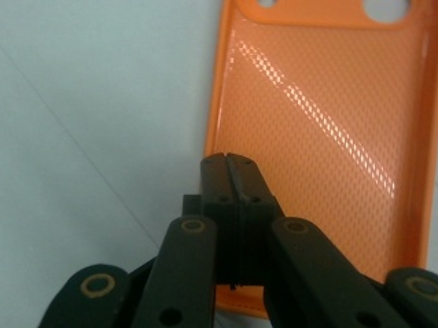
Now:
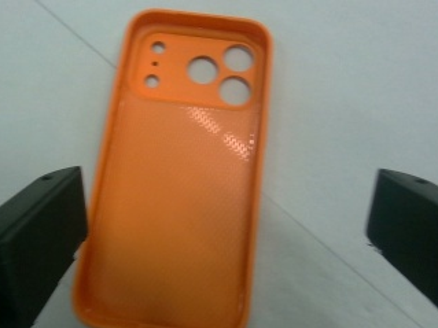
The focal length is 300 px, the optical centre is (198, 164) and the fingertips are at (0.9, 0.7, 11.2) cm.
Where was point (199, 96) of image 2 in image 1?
[337, 15]
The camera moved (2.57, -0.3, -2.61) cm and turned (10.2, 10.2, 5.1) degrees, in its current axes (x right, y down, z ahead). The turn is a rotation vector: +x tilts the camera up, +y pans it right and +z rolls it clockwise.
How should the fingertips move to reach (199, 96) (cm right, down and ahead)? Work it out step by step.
In image 1: (337, 15)
Lens distortion: small
With the camera's turn undone = (337, 15) rotated by (-10.2, -10.2, -5.1) degrees = (260, 75)
Disparity in x = 260 − 199 = 61 px
Pixels from centre = 260 − 198 = 62 px
Depth = (focal length × move right − pixels from centre × move ahead) / disparity = (300 × 2.57 − 62 × (-2.61)) / 61 = (771 − (-161.82)) / 61 = 932.82 / 61 = 15.3 cm
Right of the camera = (x − centre x) × depth / focal length = (199 − 198) × 15.3 / 300 = 0.1 cm
Down from the camera = (y − centre y) × depth / focal length = (96 − 164) × 15.3 / 300 = -3.5 cm
Offset = (right, down, depth) − fingertips = (0.1, -3.5, 15.3) − (0.9, 0.7, 11.2) = (-0.8, -4.2, 4.1) cm
Is that point where the fingertips would close? no
